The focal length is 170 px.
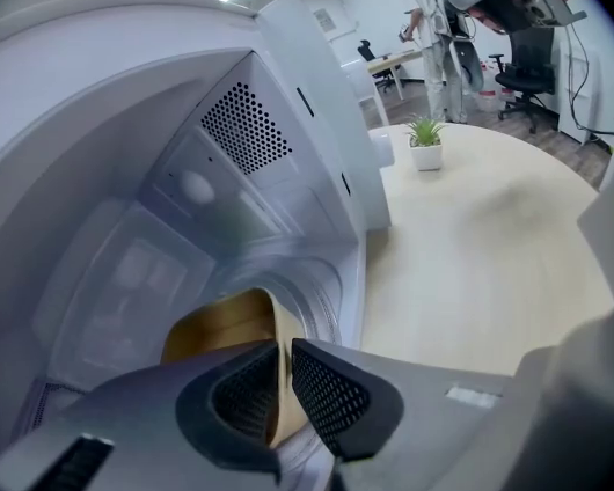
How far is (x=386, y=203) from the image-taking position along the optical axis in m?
0.19

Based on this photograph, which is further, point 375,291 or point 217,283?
point 217,283

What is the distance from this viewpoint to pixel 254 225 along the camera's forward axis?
18.9 centimetres

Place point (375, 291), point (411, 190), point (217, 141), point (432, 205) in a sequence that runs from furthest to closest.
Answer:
1. point (411, 190)
2. point (432, 205)
3. point (375, 291)
4. point (217, 141)

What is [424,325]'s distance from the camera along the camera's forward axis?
149mm

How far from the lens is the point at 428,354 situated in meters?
0.13

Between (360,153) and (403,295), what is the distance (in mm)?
151

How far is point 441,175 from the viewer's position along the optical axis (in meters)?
0.24

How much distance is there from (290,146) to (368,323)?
0.597 ft

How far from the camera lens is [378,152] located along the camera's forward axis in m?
0.16

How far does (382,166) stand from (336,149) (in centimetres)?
6.4

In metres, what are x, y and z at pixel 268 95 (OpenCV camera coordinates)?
(-0.021, -0.089, 0.084)

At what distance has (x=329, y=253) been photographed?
0.621 feet

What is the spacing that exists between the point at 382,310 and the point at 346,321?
61mm

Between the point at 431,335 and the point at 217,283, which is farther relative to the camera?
the point at 217,283

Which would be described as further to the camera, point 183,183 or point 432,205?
point 432,205

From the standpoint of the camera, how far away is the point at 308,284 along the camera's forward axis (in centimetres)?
17.8

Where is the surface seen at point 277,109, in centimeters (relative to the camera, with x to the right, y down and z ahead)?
(-1.6, -8.3, 9.1)

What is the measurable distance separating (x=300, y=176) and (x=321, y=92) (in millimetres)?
68

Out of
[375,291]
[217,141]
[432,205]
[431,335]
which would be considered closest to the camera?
[217,141]

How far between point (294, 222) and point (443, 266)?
17.1 centimetres

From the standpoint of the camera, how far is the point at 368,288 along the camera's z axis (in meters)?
0.20

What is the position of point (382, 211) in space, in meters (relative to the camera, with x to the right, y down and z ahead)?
(0.089, -0.040, 0.199)
